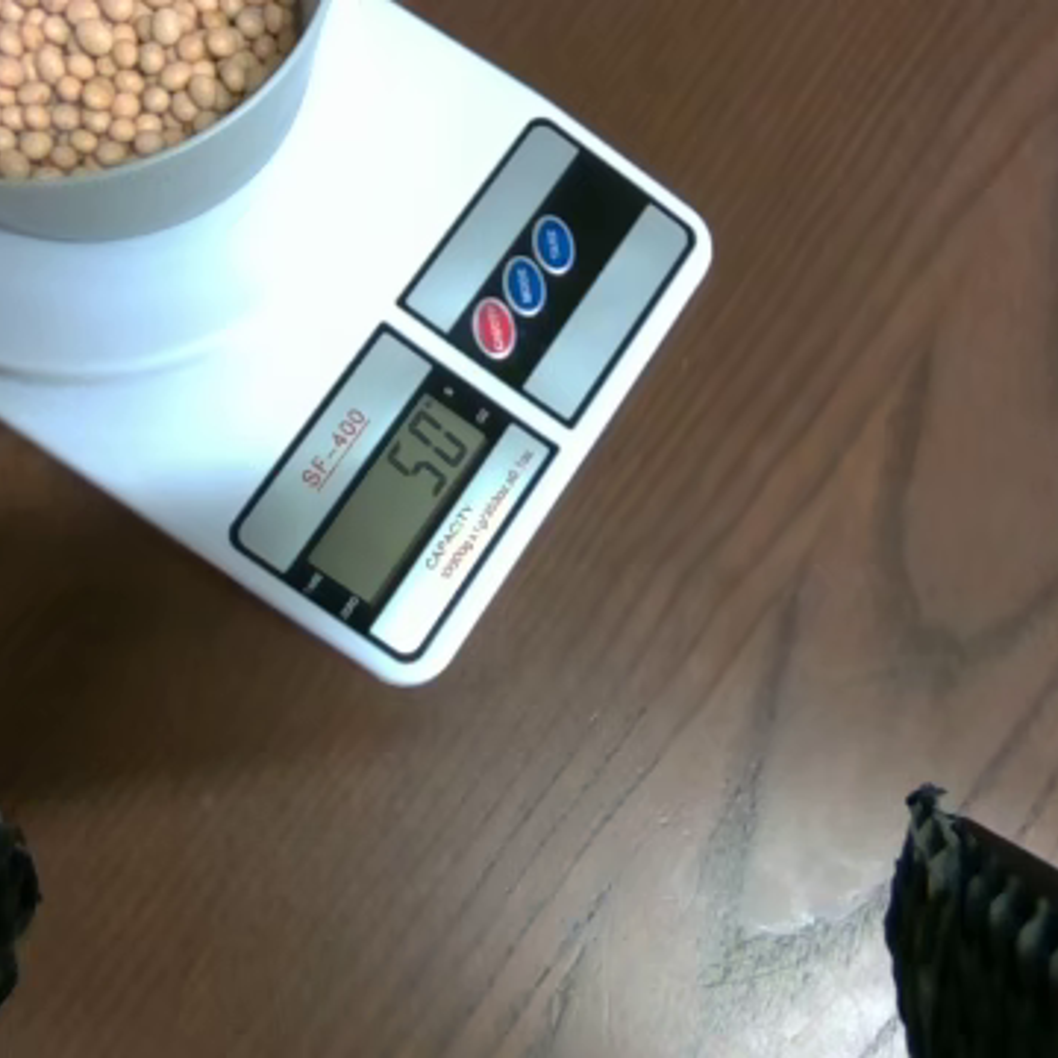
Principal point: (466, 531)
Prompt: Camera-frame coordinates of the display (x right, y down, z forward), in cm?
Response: (-1.3, -1.5, 23.7)

